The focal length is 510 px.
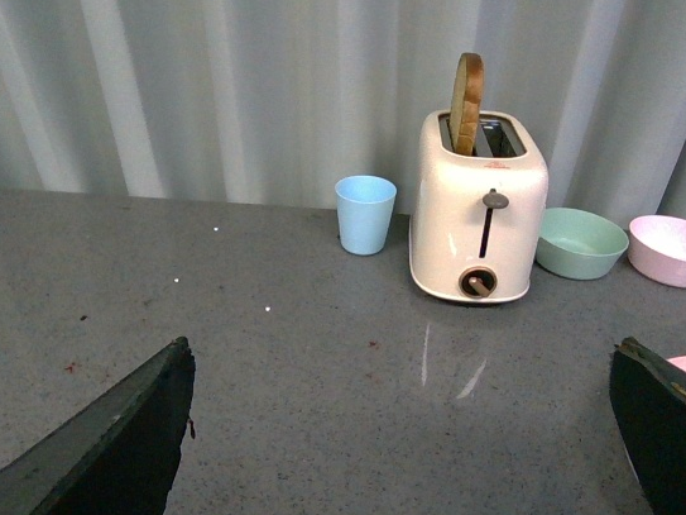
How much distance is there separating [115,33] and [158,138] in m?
0.15

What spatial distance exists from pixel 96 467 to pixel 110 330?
0.51 meters

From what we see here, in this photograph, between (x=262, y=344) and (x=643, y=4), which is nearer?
(x=262, y=344)

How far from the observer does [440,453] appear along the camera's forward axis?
0.40 metres

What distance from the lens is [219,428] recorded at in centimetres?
42.4

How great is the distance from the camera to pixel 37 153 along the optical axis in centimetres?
77.6

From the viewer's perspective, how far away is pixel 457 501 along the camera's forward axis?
36.8cm

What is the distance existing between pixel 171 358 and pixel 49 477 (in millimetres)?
29

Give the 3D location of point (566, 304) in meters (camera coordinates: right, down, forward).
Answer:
(0.256, 0.054, 0.571)

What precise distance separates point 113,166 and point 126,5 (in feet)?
0.84

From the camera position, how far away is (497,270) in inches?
20.76

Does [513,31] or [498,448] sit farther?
[513,31]

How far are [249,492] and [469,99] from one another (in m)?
0.42

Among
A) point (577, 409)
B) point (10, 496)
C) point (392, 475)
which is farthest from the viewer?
point (577, 409)

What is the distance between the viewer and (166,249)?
663 mm

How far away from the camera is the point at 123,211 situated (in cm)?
75.4

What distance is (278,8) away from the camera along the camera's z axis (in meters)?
0.64

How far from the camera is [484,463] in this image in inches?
15.59

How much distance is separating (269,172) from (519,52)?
1.267 feet

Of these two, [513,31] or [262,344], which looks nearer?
[262,344]

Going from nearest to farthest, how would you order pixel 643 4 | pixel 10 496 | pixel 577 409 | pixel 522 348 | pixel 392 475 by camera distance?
pixel 10 496
pixel 392 475
pixel 577 409
pixel 522 348
pixel 643 4

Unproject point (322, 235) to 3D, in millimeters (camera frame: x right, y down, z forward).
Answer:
(-28, -30, 696)

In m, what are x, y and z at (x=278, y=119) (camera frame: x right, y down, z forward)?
(-0.092, -0.197, 0.722)
